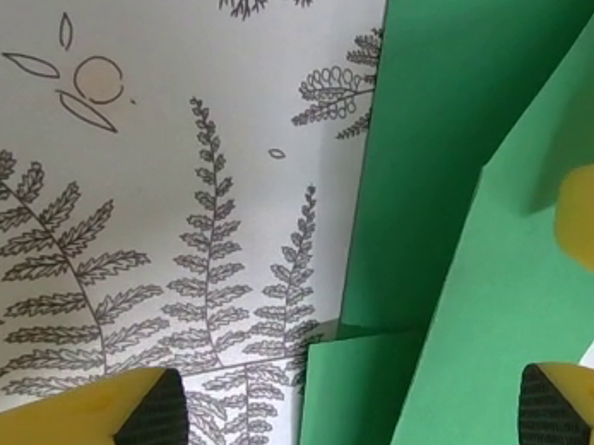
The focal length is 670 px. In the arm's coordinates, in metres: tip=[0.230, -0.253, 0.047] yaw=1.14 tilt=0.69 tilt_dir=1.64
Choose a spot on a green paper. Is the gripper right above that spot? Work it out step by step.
Green paper: at (517, 303)
Going straight down, the gripper lands at: (242, 319)
Offset right in the image ≈ 0.055 m
Offset up in the image ≈ -0.004 m
Image right, in the arm's axes = (cos(yaw), sin(yaw)) = (cos(1.14), sin(1.14)) = (0.418, 0.909)
Image up, in the arm's axes = (-sin(yaw), cos(yaw)) = (-0.909, 0.418)
Move = offset right × image right + offset up × image up = 0.055 × (0.418, 0.909) + (-0.004) × (-0.909, 0.418) = (0.027, 0.048) m
Target = tip + move = (0.230, -0.253) + (0.027, 0.048) = (0.257, -0.205) m
Distance to move = √(0.027² + 0.048²) = 0.055 m
Lined up (within 0.02 m)? 0.055 ≥ 0.02, so no
